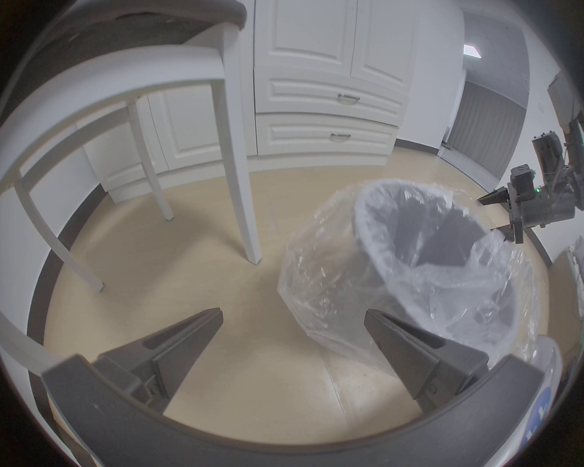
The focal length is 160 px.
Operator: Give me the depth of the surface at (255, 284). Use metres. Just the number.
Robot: 0.329
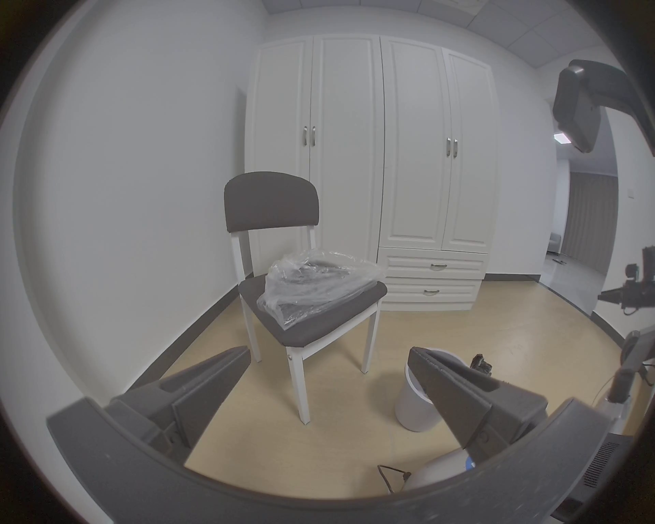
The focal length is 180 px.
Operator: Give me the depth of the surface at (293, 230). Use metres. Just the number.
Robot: 1.013
